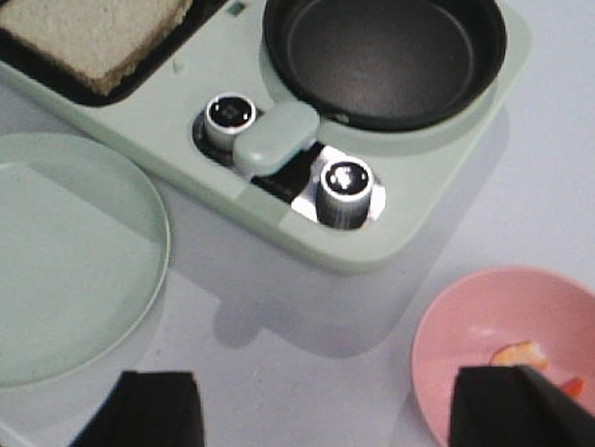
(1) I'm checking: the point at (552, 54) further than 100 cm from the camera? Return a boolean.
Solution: False
